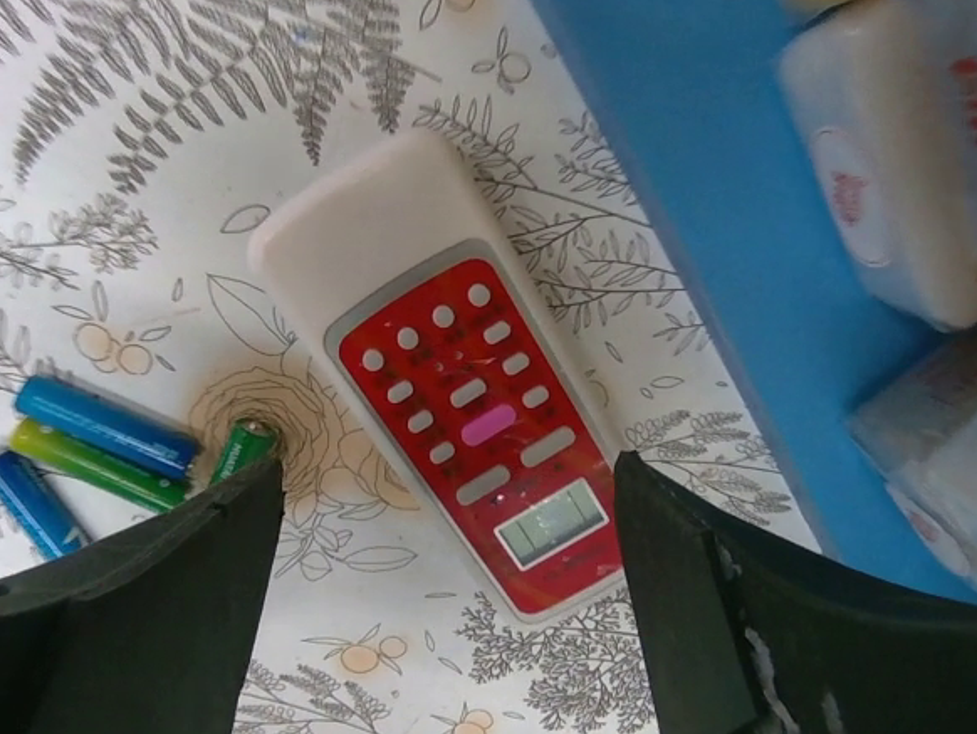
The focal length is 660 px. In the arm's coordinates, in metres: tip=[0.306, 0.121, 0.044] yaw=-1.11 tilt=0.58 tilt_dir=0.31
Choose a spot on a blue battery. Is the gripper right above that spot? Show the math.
Blue battery: pixel (56, 405)
Going straight down, the gripper lands at: (443, 450)
Error right in the picture ≈ -0.094 m
Error up in the picture ≈ 0.012 m
Picture right, in the arm's axes = (cos(yaw), sin(yaw)) = (cos(-1.11), sin(-1.11)) = (0.445, -0.896)
Picture up, in the arm's axes = (-sin(yaw), cos(yaw)) = (0.896, 0.445)
Move = error right × picture right + error up × picture up = -0.094 × (0.445, -0.896) + 0.012 × (0.896, 0.445) = (-0.031, 0.090) m
Target = tip + move = (0.306, 0.121) + (-0.031, 0.090) = (0.275, 0.211) m
Length of the move = √((-0.031)² + 0.090²) = 0.095 m
Lined up (within 0.02 m)? 0.095 ≥ 0.02, so no
